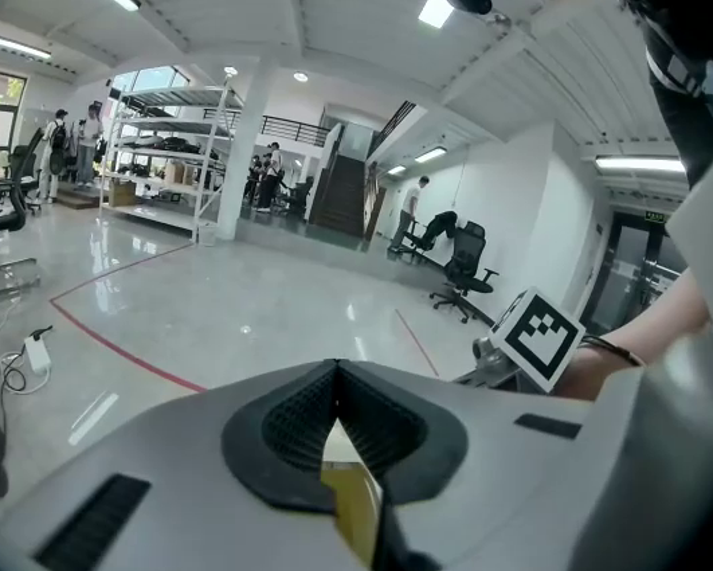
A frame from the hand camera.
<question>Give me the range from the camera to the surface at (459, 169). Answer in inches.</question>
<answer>137.3 in or so.</answer>
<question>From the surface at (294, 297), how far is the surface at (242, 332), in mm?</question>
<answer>Just about 624 mm.</answer>
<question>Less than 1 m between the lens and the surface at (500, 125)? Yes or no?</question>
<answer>no</answer>
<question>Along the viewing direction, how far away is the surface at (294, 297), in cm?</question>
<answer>About 160.5 cm.</answer>
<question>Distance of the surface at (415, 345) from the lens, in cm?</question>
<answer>Roughly 152.2 cm from the viewpoint.</answer>
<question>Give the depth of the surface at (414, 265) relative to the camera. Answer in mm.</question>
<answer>The depth is 3228 mm.</answer>
